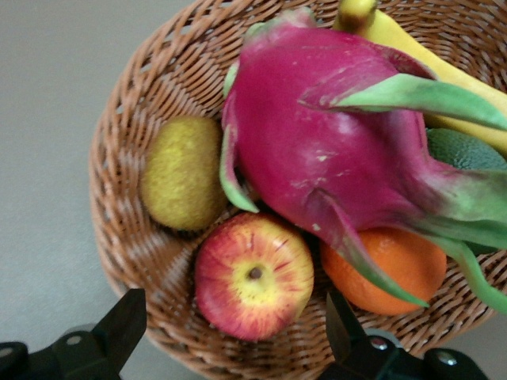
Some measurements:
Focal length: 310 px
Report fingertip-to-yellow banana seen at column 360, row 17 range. 6.4 inches
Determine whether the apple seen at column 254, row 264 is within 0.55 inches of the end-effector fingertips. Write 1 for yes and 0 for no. 0
